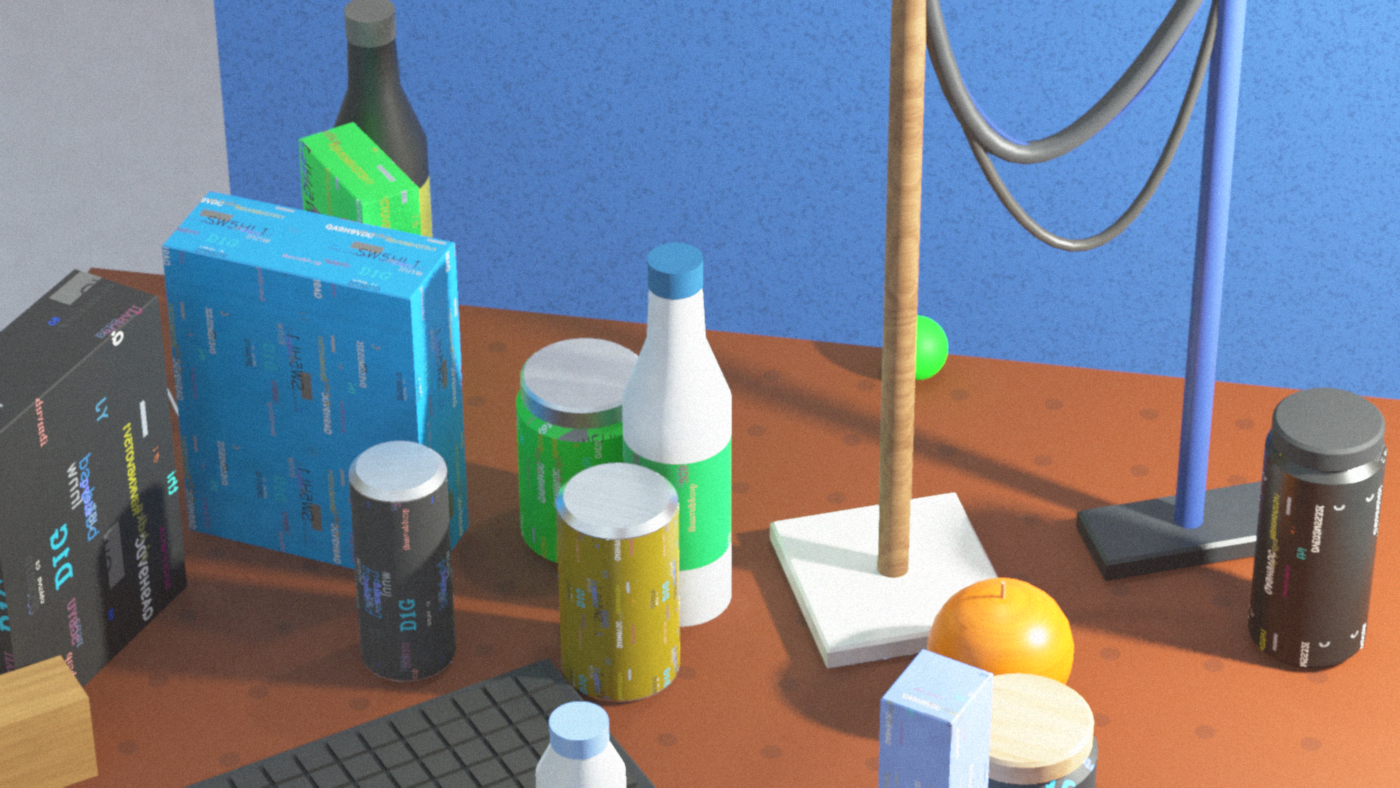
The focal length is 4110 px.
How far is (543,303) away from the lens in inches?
117.33

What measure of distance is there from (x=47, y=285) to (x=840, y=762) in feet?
5.937

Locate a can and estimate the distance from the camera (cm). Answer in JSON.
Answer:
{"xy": [618, 582], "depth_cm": 221.7}

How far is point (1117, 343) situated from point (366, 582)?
2.709ft

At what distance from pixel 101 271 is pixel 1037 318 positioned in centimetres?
68.5

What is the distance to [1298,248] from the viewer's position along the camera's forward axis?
2.835m

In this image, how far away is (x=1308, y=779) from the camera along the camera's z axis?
221.7cm

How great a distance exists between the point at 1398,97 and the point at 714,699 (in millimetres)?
758

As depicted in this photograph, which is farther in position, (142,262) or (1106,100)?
(142,262)

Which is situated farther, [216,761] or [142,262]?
[142,262]

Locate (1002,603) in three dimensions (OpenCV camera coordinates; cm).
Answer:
(16.4, 11.3, 222.3)

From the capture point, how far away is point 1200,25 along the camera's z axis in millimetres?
2747

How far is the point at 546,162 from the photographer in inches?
114.48

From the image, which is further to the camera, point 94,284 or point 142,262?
point 142,262

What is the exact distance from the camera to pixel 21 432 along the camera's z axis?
2.154m

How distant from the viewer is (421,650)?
227.0cm

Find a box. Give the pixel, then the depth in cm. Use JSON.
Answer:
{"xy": [306, 367], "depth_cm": 229.3}

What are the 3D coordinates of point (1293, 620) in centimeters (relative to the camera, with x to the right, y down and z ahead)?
(32.7, 12.5, 226.9)

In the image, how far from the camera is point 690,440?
2250 millimetres
